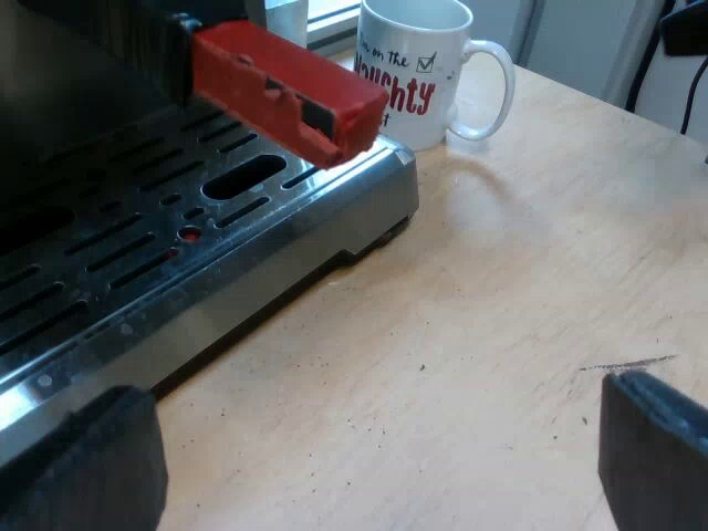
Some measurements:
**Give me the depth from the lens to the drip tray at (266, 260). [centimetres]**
33.5 cm

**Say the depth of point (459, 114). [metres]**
0.581 m

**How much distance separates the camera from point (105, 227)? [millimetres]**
325 mm

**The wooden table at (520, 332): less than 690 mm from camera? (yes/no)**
Yes

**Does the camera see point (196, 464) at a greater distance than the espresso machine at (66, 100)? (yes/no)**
No

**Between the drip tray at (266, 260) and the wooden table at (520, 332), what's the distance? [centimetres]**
15.4 cm

